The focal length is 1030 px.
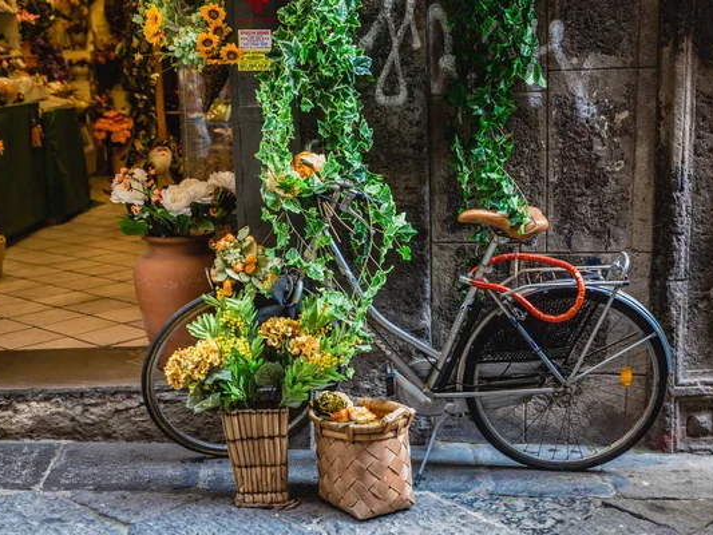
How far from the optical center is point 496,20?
15.8 feet

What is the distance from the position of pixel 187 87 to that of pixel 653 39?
11.1 ft

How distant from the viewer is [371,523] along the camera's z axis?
4466mm

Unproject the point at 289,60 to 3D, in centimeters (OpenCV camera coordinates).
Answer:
(-29, -90, 448)

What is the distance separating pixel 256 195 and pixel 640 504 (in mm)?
2347

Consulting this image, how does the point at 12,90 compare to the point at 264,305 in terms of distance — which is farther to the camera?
the point at 12,90

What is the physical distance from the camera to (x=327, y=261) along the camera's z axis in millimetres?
4709

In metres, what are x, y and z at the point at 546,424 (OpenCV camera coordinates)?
(0.98, 0.81, 5.34)

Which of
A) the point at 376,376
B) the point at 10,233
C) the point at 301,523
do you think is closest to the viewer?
the point at 301,523

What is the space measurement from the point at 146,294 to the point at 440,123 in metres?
1.79

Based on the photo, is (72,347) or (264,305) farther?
(72,347)

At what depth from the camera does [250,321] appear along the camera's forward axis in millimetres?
4684

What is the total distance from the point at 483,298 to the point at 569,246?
625 millimetres

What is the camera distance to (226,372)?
4.50 m

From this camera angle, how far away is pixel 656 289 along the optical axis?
517 cm

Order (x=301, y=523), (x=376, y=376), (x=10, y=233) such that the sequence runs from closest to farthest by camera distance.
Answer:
(x=301, y=523) < (x=376, y=376) < (x=10, y=233)

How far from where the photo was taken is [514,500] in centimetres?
473

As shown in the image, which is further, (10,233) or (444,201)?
(10,233)

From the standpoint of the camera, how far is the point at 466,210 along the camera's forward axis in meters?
5.05

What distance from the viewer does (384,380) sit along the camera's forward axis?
528 centimetres

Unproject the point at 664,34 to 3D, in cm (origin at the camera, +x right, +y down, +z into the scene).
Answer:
(147, -111, 495)

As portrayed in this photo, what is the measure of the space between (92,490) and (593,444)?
251cm

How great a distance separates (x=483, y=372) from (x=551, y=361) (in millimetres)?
327
